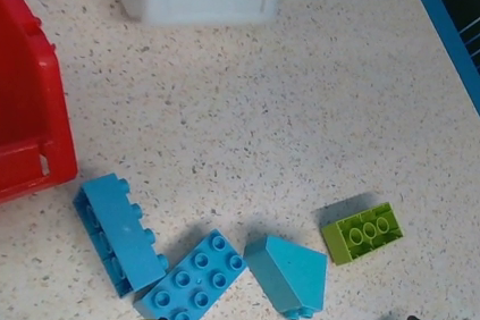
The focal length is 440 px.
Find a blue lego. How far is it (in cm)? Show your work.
Location: (121, 244)
Opposite edges: (93, 179), (146, 286)
Size in the image = sqrt((146 - 93)^2 + (286 - 179)^2) = 119 px
True size: about 6.3 cm
Depth = focal length * true size / size in the image = 440 * 6.3 / 119 = 23.3 cm
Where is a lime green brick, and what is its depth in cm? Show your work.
Location: (359, 234)
Opposite edges: (354, 215), (370, 251)
Size in the image = sqrt((370 - 354)^2 + (251 - 215)^2) = 39 px
True size: about 3.1 cm
Depth = focal length * true size / size in the image = 440 * 3.1 / 39 = 35.0 cm
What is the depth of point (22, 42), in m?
0.196
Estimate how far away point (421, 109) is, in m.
0.480
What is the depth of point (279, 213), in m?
0.330
